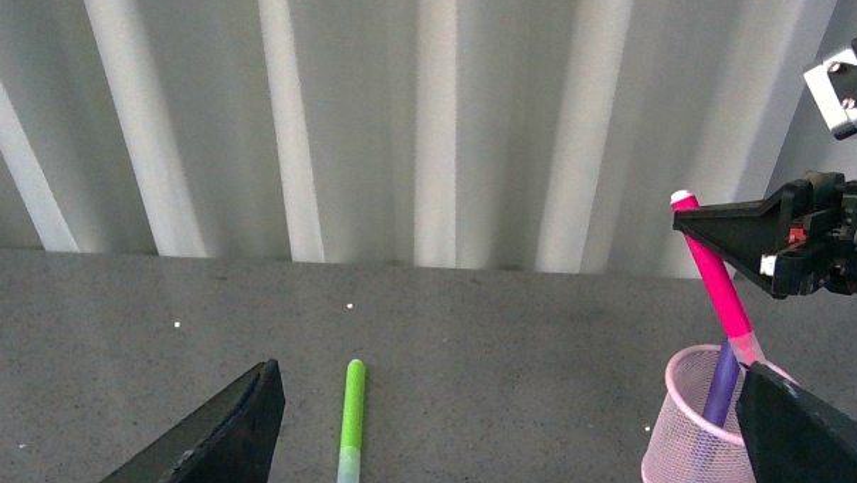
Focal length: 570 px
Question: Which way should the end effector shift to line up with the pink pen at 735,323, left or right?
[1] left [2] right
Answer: [2]

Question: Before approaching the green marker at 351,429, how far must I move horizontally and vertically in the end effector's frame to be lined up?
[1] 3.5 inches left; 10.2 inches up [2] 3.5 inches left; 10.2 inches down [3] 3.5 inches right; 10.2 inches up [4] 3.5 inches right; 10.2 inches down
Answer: [2]

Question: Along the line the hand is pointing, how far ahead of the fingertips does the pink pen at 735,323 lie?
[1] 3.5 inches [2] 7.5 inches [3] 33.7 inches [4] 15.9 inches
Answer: [2]

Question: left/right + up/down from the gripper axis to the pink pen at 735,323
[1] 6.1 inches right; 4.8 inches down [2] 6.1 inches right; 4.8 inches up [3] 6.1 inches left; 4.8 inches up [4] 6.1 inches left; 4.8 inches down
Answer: [1]

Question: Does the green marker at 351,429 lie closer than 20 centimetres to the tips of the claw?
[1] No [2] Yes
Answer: [1]

